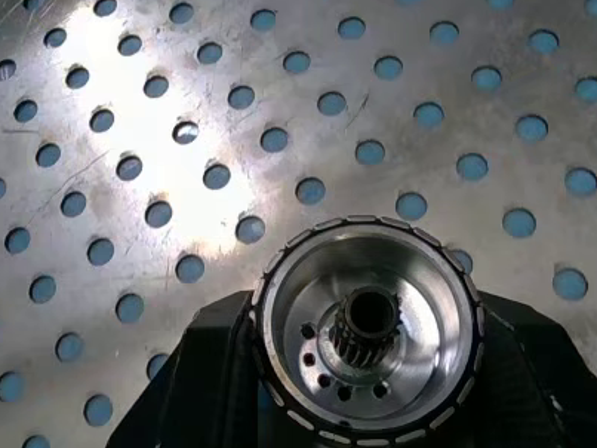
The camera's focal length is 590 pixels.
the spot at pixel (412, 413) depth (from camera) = 8.7 centimeters
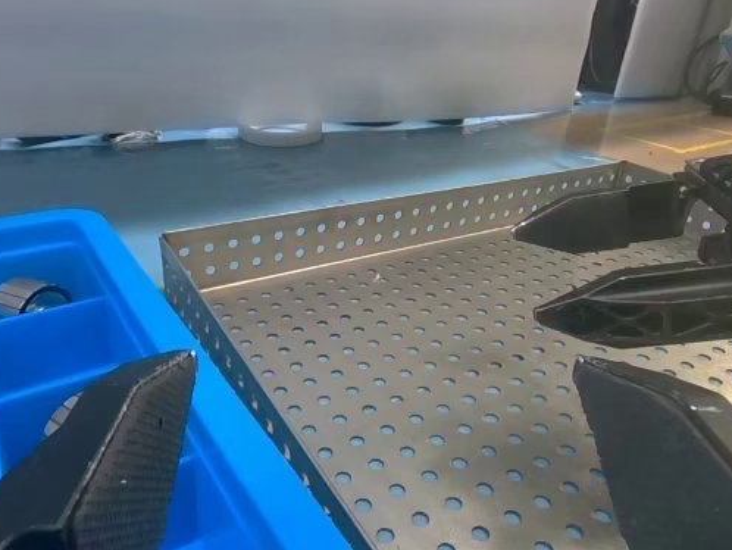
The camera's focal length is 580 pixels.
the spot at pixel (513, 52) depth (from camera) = 80.6 centimeters
